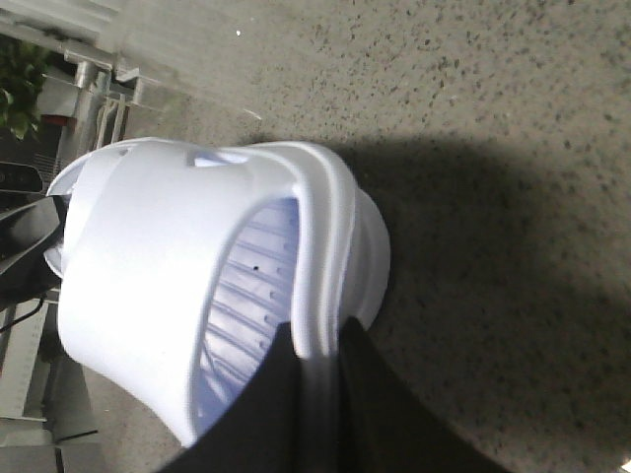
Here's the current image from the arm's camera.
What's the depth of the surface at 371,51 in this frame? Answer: 24.9 centimetres
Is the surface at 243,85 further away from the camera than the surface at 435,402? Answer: yes
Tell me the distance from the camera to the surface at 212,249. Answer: 12.8 centimetres
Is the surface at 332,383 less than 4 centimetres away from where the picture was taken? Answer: no
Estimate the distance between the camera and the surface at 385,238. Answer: 20.7 centimetres
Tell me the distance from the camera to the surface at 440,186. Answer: 19.1 centimetres
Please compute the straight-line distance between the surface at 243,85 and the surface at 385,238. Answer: 23.5 centimetres
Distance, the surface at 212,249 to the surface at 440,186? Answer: 10.1 centimetres
